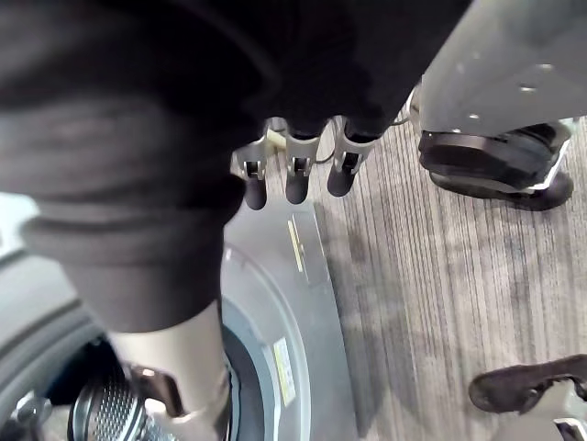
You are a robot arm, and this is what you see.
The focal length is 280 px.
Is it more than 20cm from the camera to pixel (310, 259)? yes
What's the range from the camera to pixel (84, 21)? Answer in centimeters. about 3.2cm
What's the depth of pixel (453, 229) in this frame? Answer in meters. about 0.473m
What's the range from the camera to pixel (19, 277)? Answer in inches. about 7.2in
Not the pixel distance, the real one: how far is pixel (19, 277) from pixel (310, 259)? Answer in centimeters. about 40.2cm
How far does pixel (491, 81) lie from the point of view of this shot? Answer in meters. about 0.193m
